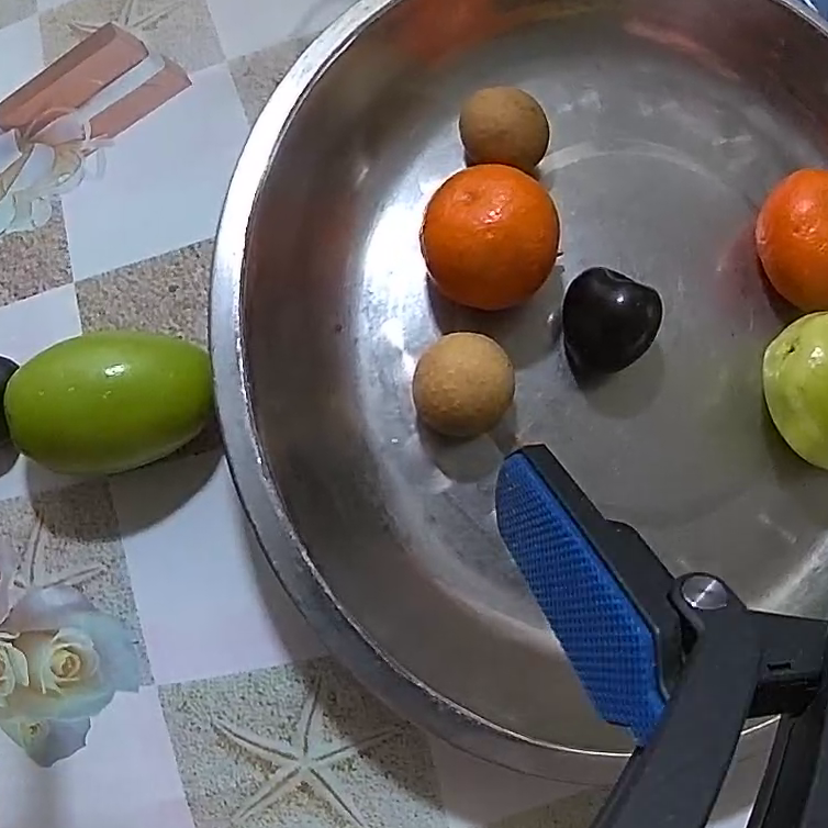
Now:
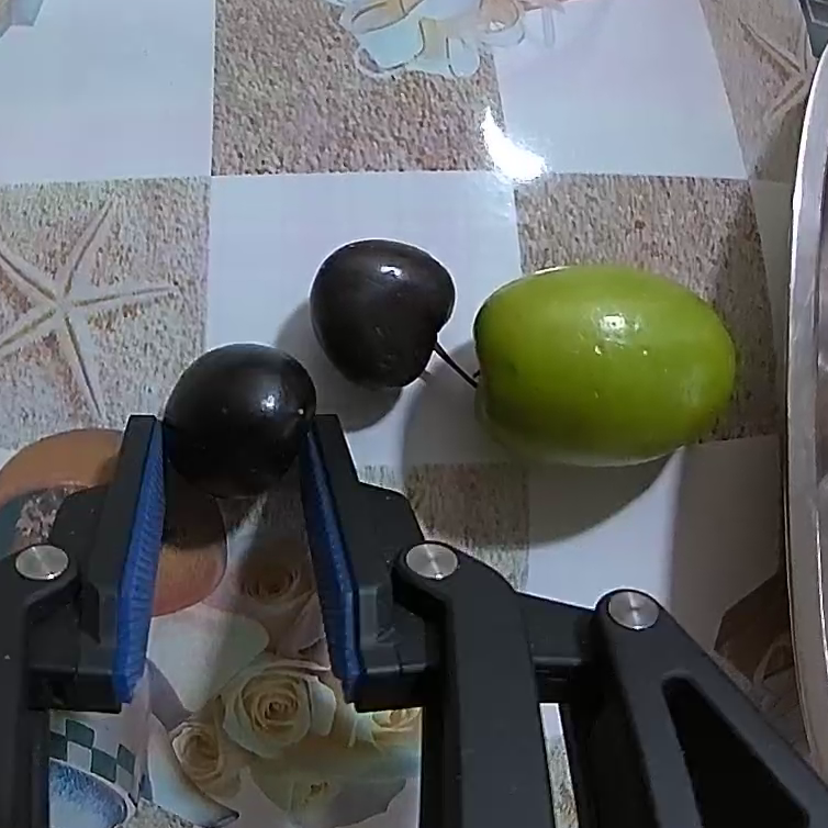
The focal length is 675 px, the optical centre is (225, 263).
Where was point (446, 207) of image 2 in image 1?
[33, 319]
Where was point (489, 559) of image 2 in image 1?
[95, 548]
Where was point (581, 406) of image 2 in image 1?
[56, 431]
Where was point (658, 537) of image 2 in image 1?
[225, 517]
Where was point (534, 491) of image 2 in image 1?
[115, 497]
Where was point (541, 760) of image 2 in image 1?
on the gripper
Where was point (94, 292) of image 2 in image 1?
out of view
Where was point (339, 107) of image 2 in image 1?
out of view
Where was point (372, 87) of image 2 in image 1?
out of view
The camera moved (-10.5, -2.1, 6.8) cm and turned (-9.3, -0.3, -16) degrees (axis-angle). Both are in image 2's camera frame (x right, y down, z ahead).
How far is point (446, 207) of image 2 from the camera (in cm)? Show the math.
In image 1: (33, 319)
Lens distortion: too large to triangulate
Depth by eye ≈ 13.8 cm
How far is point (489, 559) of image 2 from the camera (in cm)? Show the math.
In image 1: (95, 548)
Lens distortion: too large to triangulate
Depth by eye ≈ 11.7 cm
